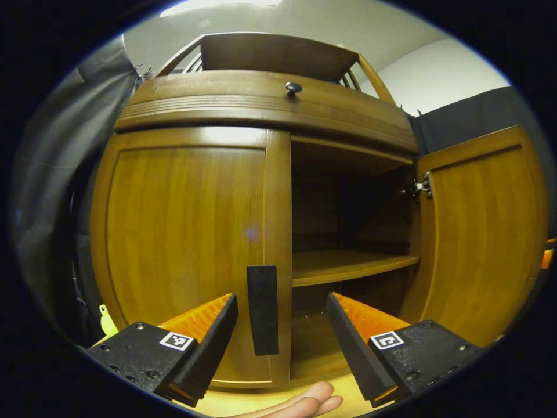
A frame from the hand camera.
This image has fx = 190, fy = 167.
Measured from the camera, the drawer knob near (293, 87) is 21.2 cm away.
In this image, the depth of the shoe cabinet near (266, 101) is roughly 21.4 cm.
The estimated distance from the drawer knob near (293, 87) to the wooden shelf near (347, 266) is 31.3 cm.
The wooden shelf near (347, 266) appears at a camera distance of 25.8 cm.
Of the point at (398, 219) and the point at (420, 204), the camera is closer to the point at (420, 204).
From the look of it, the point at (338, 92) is 25.1 cm from the camera.
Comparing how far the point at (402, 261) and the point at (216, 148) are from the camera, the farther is the point at (402, 261).
